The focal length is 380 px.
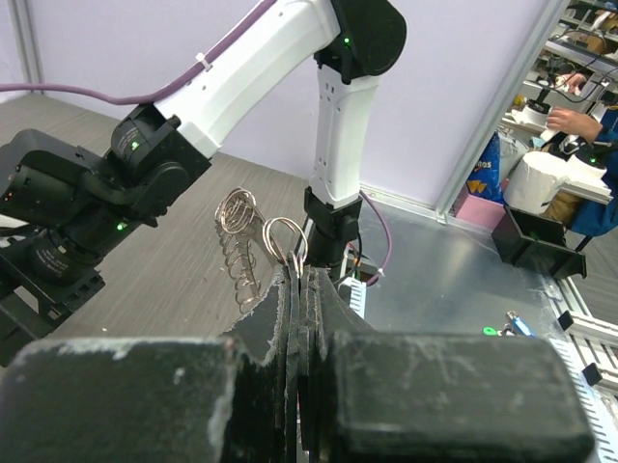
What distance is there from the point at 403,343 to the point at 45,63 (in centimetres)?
109.2

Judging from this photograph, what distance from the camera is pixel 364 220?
799 millimetres

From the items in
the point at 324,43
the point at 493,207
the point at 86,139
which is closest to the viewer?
the point at 324,43

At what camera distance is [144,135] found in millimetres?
319

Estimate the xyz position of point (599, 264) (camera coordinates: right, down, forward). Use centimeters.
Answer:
(198.1, 21.4, 256.5)

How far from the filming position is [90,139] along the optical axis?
777 millimetres

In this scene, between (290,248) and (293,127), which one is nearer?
(290,248)

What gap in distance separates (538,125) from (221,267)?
158.8 cm

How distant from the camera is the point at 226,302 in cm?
54.5

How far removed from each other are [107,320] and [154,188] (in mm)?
248

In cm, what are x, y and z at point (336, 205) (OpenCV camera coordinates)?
(3.8, -3.9, 54.0)

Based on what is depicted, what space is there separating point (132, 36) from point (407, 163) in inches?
25.40

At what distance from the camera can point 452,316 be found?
2.105ft

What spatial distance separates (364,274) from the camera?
669 millimetres

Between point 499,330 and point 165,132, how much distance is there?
1.985ft

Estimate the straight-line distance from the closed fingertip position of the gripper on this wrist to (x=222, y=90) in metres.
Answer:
0.234

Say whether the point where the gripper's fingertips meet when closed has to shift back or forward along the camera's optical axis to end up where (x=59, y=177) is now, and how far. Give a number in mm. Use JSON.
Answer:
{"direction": "forward", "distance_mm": 139}

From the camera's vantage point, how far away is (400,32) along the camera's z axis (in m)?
0.377

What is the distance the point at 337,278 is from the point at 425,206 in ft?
1.222

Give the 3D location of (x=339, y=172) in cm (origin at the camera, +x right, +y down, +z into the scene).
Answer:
(3.9, -8.1, 50.4)

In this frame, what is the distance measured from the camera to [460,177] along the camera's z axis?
2.749ft

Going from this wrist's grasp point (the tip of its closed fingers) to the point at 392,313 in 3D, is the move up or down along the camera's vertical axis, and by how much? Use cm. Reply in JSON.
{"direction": "down", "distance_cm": 11.2}

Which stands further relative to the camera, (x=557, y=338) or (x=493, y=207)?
(x=493, y=207)

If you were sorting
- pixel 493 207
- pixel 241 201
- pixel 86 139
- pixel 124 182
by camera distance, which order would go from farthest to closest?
1. pixel 493 207
2. pixel 86 139
3. pixel 124 182
4. pixel 241 201

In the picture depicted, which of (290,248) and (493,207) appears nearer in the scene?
(290,248)

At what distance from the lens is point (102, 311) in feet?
1.583

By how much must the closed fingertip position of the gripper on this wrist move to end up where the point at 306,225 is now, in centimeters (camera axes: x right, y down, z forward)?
(-0.3, -3.4, 58.0)
